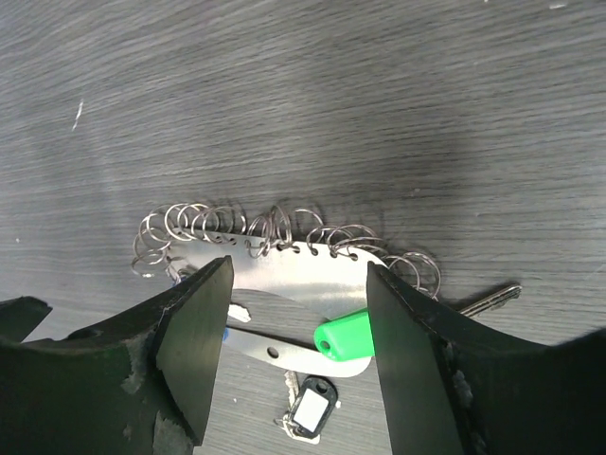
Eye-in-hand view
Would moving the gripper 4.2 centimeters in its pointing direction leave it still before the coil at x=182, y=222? yes
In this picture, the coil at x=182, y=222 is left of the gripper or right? left
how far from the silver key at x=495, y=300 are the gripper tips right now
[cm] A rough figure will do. 8 centimeters
